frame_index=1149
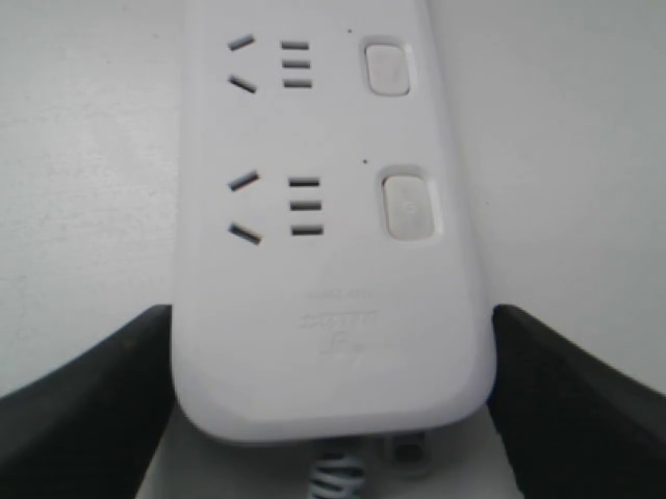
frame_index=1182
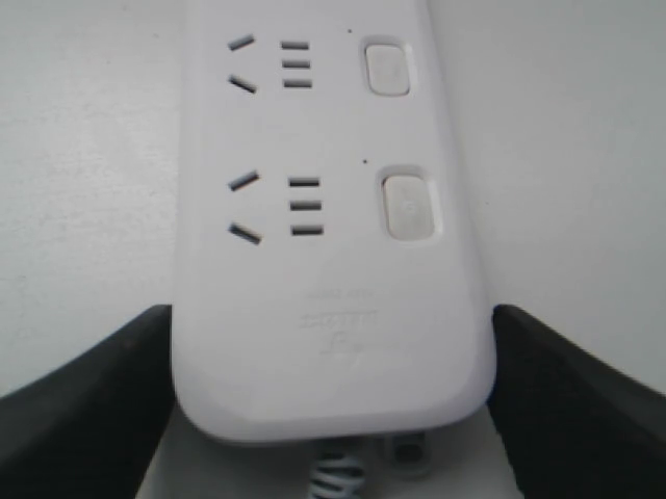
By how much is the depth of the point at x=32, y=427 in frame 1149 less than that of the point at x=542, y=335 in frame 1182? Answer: 34mm
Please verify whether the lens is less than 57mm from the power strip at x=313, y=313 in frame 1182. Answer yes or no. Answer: no
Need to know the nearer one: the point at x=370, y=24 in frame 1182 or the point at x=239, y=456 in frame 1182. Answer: the point at x=239, y=456 in frame 1182
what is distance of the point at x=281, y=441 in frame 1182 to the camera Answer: 107mm
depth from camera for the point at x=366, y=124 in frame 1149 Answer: 135mm
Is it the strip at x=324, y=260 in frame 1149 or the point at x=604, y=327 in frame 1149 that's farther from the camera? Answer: the point at x=604, y=327 in frame 1149
